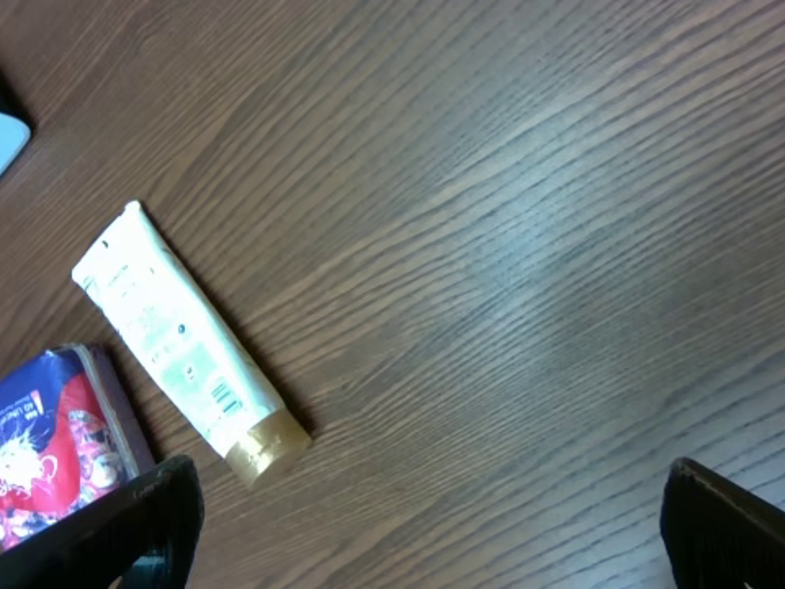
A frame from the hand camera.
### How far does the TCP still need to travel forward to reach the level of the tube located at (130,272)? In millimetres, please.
263

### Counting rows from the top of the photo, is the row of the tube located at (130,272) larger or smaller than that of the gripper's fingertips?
smaller

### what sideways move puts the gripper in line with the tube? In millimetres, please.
left by 208

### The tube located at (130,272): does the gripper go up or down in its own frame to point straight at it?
down

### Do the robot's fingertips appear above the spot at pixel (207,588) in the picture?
yes

